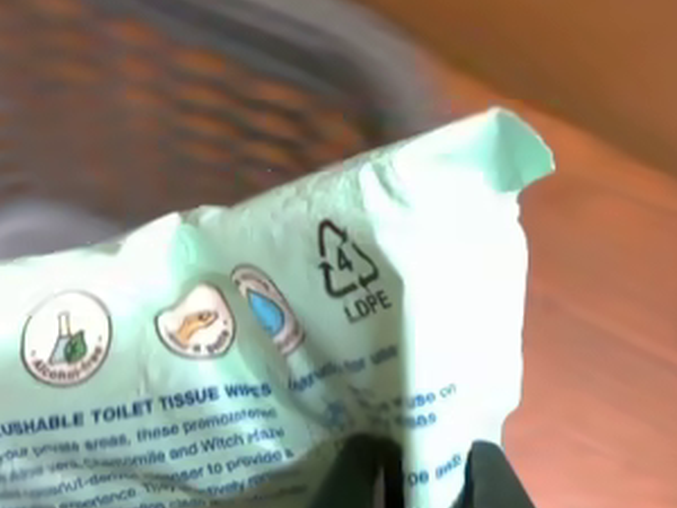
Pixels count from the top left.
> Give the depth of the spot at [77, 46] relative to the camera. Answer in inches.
about 14.5 inches
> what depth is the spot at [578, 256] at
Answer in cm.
about 56.9 centimeters
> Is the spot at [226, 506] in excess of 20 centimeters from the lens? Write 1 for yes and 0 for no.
0
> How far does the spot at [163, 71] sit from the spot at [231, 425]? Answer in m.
about 0.286 meters
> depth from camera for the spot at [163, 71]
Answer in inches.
about 14.0 inches
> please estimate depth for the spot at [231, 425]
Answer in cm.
about 10.2 centimeters
